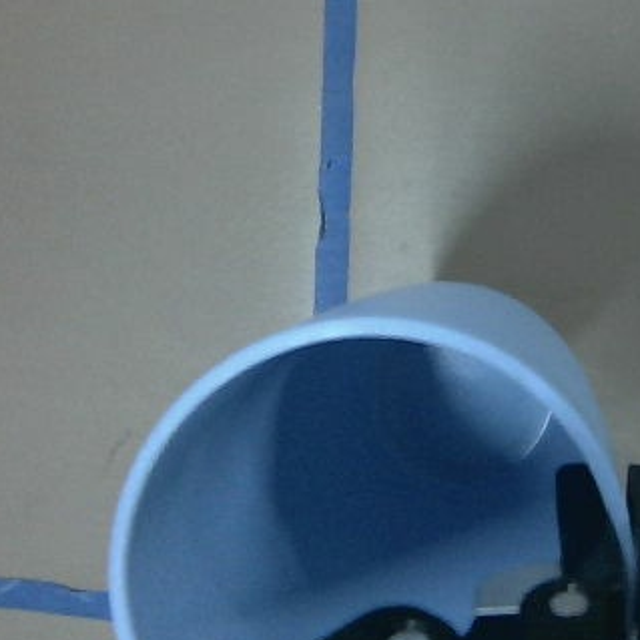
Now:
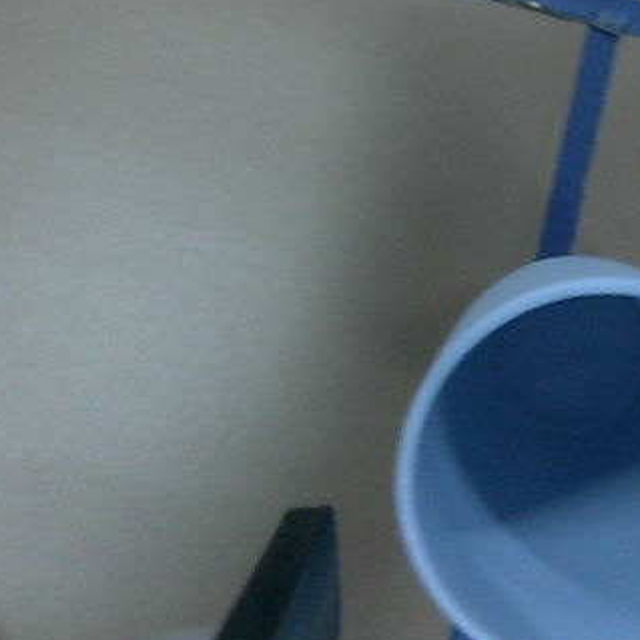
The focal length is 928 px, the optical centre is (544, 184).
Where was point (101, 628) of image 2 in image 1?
out of view
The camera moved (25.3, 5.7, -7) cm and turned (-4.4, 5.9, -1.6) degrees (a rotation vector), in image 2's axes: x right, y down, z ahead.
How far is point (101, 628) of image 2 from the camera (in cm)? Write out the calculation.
Same point in image 1: out of view, so can't triangulate
Depth by eye ≈ 30.8 cm
